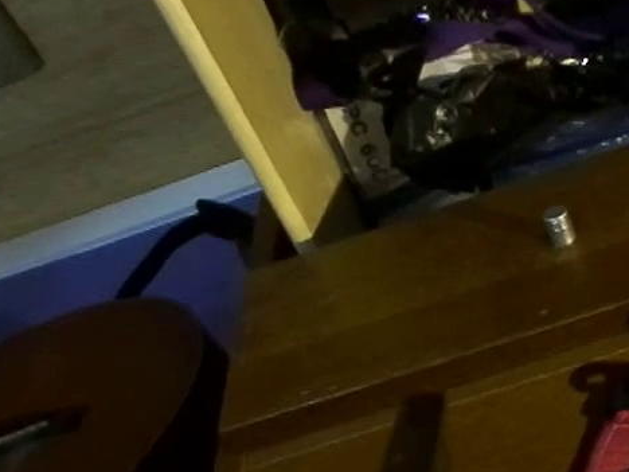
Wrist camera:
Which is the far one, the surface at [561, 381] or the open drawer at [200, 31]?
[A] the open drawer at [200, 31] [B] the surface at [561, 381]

A

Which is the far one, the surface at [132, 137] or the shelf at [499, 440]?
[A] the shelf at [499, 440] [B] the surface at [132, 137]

B

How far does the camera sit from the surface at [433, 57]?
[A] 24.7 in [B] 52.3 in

A

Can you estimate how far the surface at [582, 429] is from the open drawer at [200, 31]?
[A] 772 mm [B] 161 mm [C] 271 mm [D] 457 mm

C

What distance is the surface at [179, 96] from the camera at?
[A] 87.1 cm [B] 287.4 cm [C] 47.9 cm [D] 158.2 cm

D

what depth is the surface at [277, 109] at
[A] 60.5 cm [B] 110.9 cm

A

